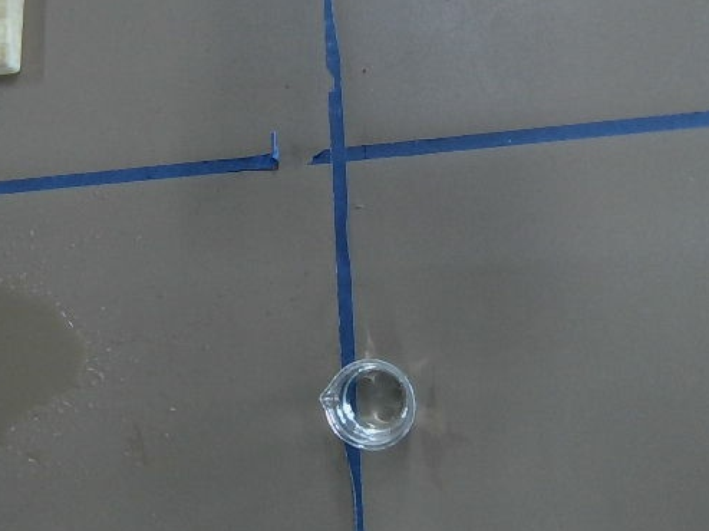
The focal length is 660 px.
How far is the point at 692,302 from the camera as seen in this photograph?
41.4 centimetres

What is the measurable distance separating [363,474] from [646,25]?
343 millimetres

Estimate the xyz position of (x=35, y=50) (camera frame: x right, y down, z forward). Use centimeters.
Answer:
(-24.1, -16.2, 48.7)

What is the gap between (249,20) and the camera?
1.535ft

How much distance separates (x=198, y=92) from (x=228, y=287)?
0.142 meters

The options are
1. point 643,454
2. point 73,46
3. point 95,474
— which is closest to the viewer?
point 643,454

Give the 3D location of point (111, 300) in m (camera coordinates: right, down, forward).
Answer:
(-0.170, 0.025, 0.459)

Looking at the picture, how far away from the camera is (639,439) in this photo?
41.0 cm

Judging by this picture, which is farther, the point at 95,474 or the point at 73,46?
the point at 73,46

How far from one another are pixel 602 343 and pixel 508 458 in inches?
3.60

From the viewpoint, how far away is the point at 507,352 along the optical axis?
0.424m

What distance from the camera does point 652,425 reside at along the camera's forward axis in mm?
409

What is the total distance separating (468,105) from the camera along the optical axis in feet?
1.452

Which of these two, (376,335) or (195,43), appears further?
(195,43)

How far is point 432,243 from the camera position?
0.436m

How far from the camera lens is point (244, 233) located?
452 millimetres

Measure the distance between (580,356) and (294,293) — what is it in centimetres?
18.5

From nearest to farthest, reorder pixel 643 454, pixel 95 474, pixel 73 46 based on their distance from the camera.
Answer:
pixel 643 454 → pixel 95 474 → pixel 73 46

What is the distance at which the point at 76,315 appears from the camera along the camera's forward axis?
461 millimetres

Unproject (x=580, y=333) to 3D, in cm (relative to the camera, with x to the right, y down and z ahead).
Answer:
(14.0, 4.2, 42.0)

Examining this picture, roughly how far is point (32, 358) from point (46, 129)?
0.546ft
